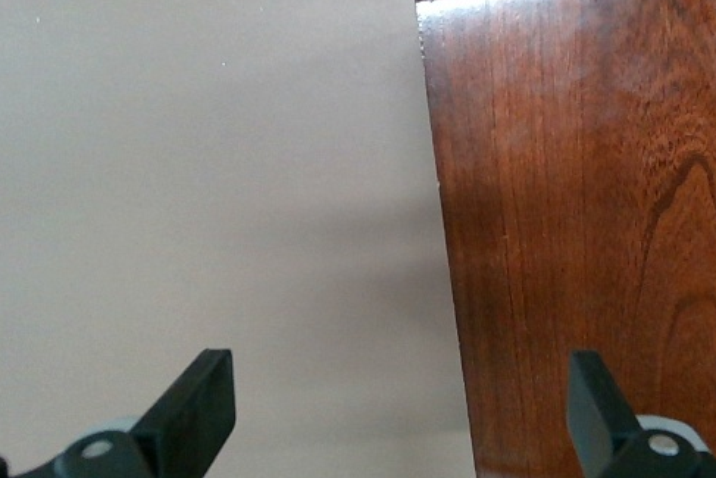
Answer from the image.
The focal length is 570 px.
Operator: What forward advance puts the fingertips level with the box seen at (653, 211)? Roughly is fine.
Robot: 0.19 m.
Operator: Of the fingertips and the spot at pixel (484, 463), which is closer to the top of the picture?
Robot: The fingertips.
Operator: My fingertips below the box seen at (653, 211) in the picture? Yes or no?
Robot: Yes.
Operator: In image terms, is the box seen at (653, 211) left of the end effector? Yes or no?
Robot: No.
